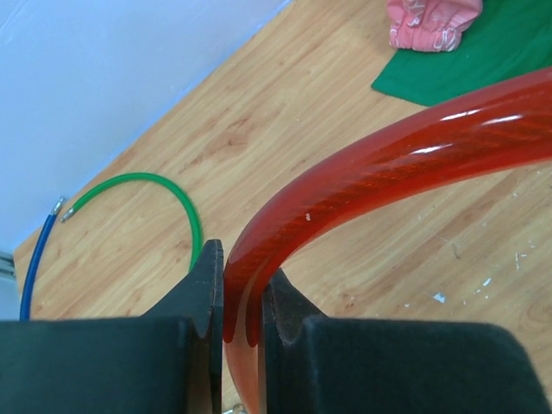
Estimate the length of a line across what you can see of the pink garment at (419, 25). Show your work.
Real span ≈ 8.2 cm
Endpoints: (391, 25), (468, 25)
Span in the image = 468 - 391 = 77 px
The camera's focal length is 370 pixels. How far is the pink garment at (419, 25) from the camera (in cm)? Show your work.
Depth = focal length · real span / span in the image = 370 · 8.2 / 77 = 39.4 cm
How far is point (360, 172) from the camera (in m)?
0.076
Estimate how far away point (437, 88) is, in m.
0.417
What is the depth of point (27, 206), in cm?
62.5
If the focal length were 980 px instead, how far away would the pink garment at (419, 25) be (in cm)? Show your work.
Depth = focal length · real span / span in the image = 980 · 8.2 / 77 = 104.4 cm
